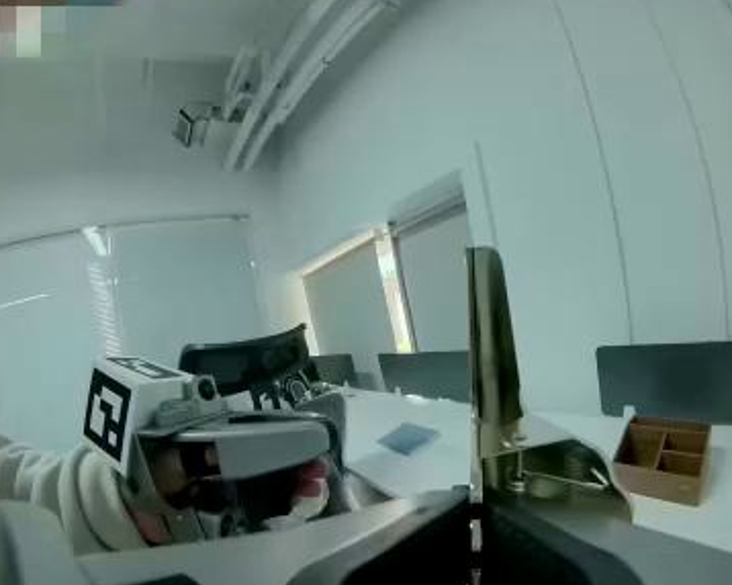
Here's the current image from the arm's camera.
<question>What's the depth of the container in this frame? Don't guess: give "none" if it isn't shown.</question>
<answer>358 mm</answer>
<question>How far from the spot at pixel [385, 483] is the spot at pixel [426, 393]?</question>
<answer>690 mm</answer>
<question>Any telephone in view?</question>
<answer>nope</answer>
